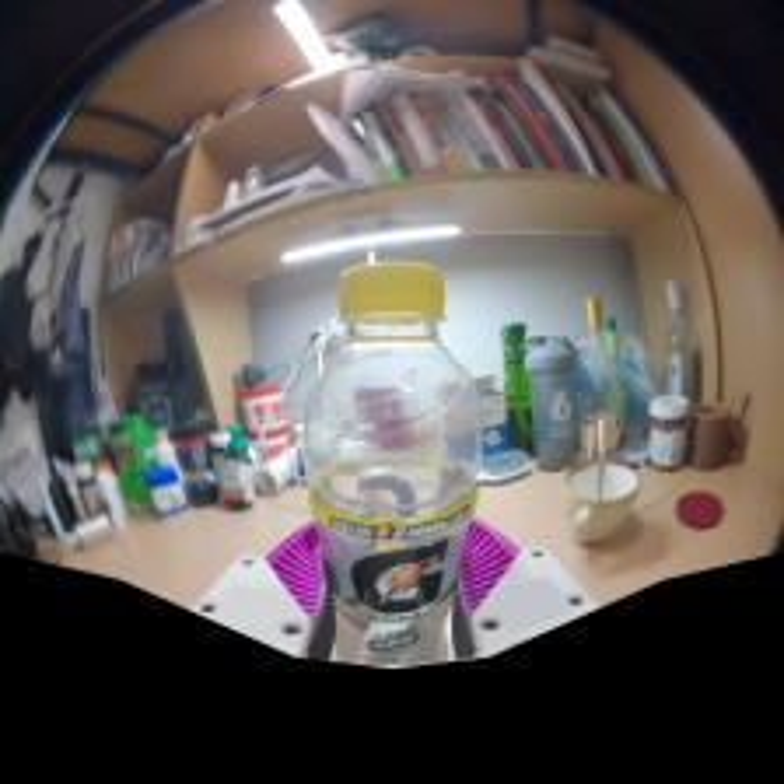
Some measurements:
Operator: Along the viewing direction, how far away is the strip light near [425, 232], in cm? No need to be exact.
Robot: It's 46 centimetres away.
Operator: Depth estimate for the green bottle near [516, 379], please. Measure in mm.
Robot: It's roughly 543 millimetres from the lens.
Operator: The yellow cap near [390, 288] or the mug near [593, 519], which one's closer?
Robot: The yellow cap is nearer the lens.
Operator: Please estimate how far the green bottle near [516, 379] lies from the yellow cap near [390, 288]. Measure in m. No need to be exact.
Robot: About 0.51 metres, straight-line.
